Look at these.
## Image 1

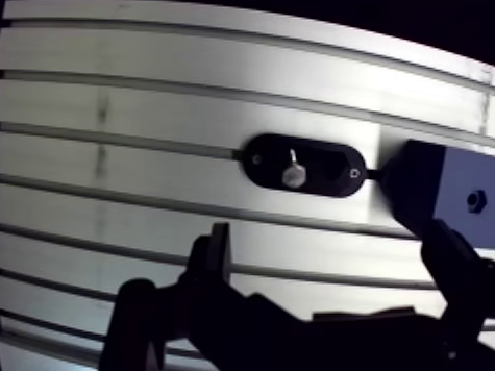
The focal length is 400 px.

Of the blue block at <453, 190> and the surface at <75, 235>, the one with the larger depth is the surface at <75, 235>.
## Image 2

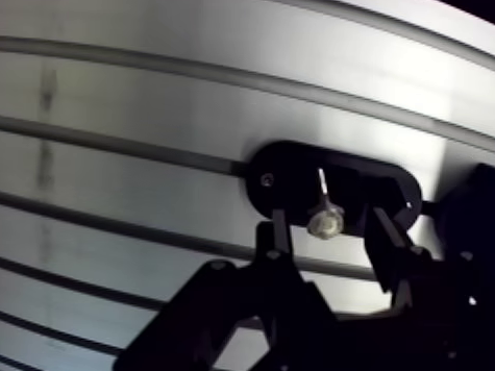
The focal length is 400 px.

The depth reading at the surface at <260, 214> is 23.1 centimetres.
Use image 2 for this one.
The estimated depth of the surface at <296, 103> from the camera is 21.4 centimetres.
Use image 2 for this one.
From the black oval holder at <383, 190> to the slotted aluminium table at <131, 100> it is 14.9 centimetres.
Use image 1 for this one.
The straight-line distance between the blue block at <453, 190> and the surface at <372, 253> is 10.8 centimetres.
